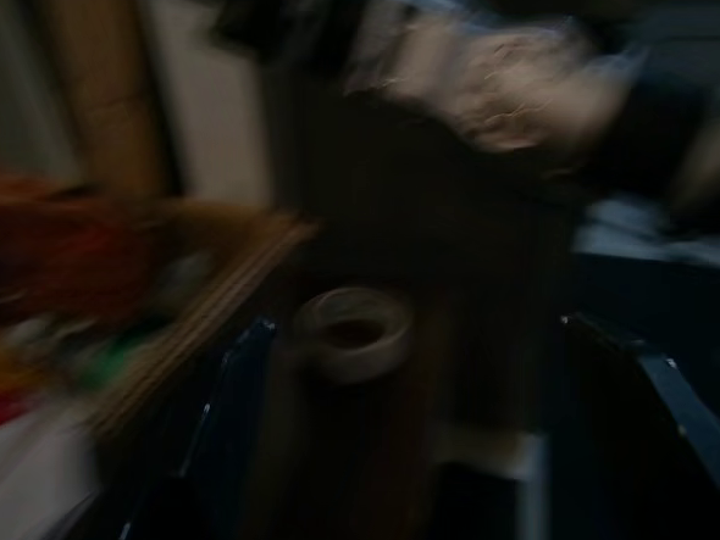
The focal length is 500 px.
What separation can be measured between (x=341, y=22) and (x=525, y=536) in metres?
1.010

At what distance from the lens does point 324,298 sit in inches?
17.38

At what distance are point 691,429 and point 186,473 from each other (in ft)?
0.232

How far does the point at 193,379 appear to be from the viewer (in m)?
0.087

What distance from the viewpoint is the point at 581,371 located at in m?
0.100

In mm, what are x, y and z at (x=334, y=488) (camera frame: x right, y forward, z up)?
(-16, 320, -140)

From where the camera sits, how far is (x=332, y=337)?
0.441 meters

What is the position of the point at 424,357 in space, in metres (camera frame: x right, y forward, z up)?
(0.055, 0.425, -0.075)

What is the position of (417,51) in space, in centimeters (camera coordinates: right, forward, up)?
(2.4, 20.0, 8.9)

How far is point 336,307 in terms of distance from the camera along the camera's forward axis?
447mm

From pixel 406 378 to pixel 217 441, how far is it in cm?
34.4

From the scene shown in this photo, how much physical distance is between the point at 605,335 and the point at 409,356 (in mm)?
340

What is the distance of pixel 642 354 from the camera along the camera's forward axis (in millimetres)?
83

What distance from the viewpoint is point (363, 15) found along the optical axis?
0.650 ft

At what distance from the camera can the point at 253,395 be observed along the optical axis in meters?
0.087

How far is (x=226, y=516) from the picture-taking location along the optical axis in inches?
2.72
